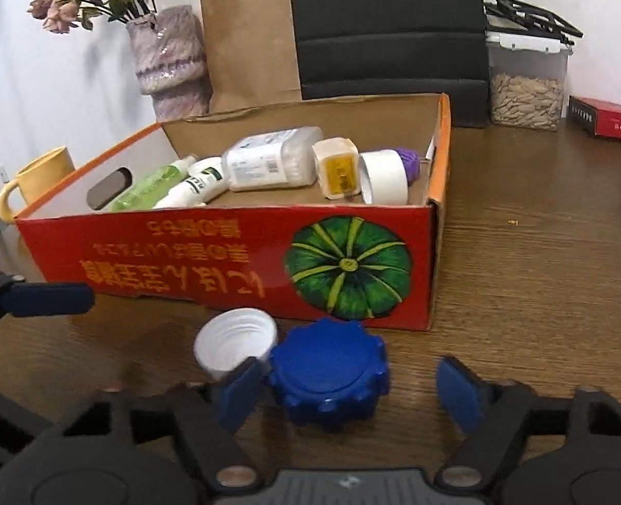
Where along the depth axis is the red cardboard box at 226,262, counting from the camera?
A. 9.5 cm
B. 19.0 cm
B
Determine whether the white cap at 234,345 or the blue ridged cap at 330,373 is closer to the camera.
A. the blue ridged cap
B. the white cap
A
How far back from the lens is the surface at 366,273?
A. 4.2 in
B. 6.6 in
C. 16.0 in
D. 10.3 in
B
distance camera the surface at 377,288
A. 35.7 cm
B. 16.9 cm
B
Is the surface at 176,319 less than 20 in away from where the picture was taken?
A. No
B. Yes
B
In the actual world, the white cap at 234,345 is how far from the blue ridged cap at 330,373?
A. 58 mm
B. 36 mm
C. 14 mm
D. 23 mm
A
